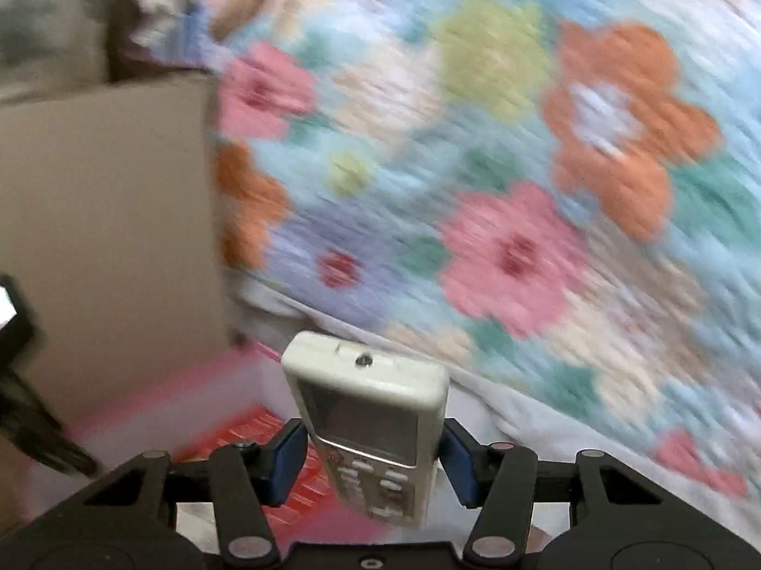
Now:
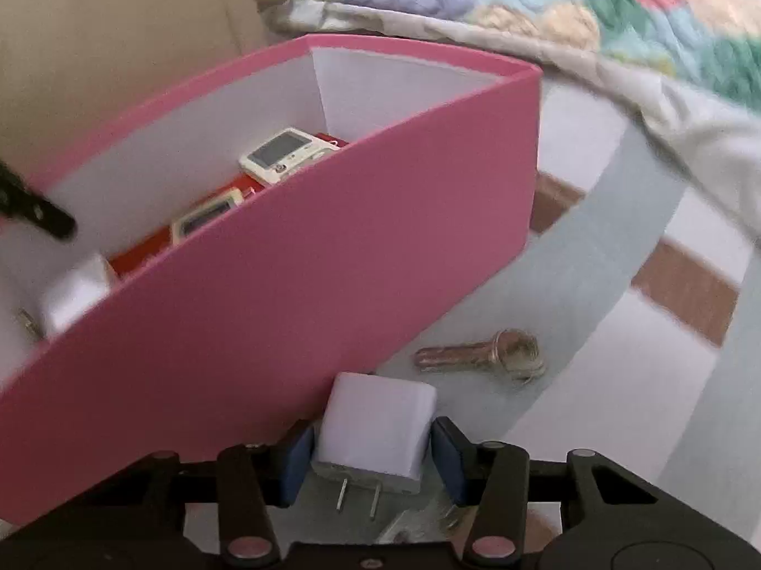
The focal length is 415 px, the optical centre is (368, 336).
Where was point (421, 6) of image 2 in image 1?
[350, 318]
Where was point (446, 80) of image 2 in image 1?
hidden
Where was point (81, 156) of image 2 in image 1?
[102, 426]
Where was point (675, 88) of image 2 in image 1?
[523, 402]
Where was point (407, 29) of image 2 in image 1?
[339, 331]
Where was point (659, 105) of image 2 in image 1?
[510, 414]
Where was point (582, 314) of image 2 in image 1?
out of view
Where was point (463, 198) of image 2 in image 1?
[351, 527]
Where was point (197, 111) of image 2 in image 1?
[183, 402]
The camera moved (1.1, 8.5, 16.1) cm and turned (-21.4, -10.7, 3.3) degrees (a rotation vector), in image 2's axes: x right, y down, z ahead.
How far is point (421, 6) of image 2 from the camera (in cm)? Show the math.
Same point in image 1: (350, 318)
Lens distortion: too large to triangulate
Depth ≈ 26.2 cm
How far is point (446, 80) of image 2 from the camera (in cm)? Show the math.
Same point in image 1: hidden, so can't triangulate
Depth ≈ 19.1 cm
